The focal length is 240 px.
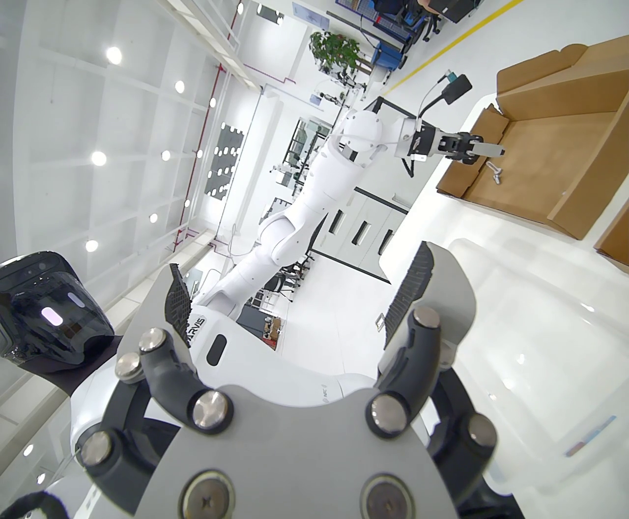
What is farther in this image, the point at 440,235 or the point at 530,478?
the point at 440,235

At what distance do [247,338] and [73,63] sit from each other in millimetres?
3795

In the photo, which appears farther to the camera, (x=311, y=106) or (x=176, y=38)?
(x=311, y=106)

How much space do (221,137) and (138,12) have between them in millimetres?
2822

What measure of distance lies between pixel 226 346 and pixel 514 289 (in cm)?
50.7

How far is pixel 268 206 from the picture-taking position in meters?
5.859

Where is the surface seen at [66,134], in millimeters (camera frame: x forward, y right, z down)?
(2638, -2841, -1451)

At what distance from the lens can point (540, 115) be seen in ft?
1.388

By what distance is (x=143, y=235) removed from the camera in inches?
188.59

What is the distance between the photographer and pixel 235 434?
0.175 ft

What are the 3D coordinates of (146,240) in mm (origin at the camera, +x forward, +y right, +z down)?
(4935, -3335, -303)

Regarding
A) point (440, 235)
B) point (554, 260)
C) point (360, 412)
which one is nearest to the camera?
point (360, 412)

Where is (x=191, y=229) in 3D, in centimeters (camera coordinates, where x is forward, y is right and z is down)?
(630.5, -301.8, -66.6)

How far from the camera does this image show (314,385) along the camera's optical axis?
46.3 cm

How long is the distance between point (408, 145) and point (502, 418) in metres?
0.469

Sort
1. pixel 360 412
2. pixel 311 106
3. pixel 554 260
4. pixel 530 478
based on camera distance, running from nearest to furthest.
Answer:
pixel 360 412, pixel 530 478, pixel 554 260, pixel 311 106

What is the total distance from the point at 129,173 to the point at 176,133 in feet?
4.153

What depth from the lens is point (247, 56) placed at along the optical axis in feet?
16.584

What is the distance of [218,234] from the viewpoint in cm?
627.0

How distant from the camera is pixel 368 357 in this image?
240.2 cm

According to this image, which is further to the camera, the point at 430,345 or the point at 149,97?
the point at 149,97

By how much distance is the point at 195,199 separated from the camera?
589.0 centimetres

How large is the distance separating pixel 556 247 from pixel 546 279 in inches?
2.08
